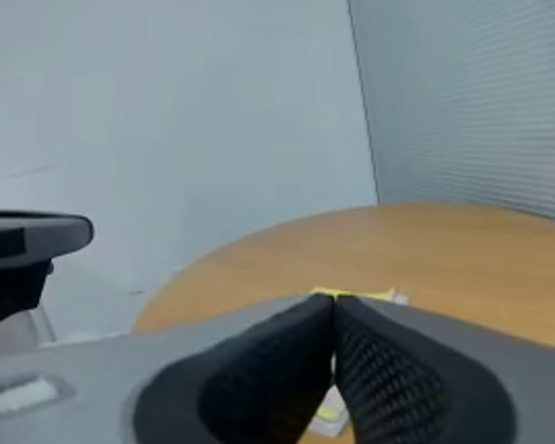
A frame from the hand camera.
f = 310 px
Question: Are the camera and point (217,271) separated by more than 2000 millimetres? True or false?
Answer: False.

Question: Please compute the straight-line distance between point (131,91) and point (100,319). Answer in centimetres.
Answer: 128.8

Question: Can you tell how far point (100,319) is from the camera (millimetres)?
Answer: 1794

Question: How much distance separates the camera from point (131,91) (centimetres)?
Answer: 152.6

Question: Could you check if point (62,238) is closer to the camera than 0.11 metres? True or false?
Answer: False.

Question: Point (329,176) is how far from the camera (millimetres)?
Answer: 1773

